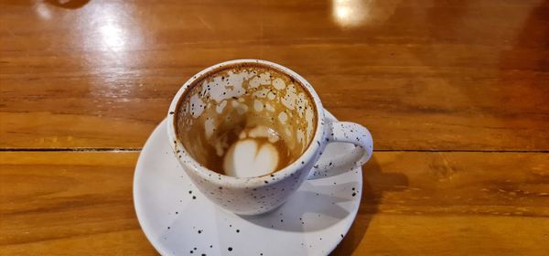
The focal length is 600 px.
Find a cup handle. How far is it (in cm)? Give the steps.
Pixel: (349, 158)
Endpoints: (316, 178), (365, 127)
Size in the image = sqrt((365 - 316)^2 + (178 - 127)^2) = 71 px
Actual size ≈ 4.0 cm
Depth = focal length * actual size / size in the image = 600 * 4.0 / 71 = 33.8 cm
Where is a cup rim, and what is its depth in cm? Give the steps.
Pixel: (254, 179)
Endpoints: (168, 135), (322, 132)
Size in the image = sqrt((322 - 168)^2 + (135 - 132)^2) = 154 px
Actual size ≈ 8.1 cm
Depth = focal length * actual size / size in the image = 600 * 8.1 / 154 = 31.6 cm
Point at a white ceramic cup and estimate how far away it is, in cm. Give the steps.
Pixel: (277, 180)
Endpoints: (180, 162), (372, 145)
Size in the image = sqrt((372 - 180)^2 + (162 - 145)^2) = 193 px
Actual size ≈ 10.5 cm
Depth = focal length * actual size / size in the image = 600 * 10.5 / 193 = 32.6 cm
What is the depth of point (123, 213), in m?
0.385
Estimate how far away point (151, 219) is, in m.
0.363
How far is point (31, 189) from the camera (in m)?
0.395
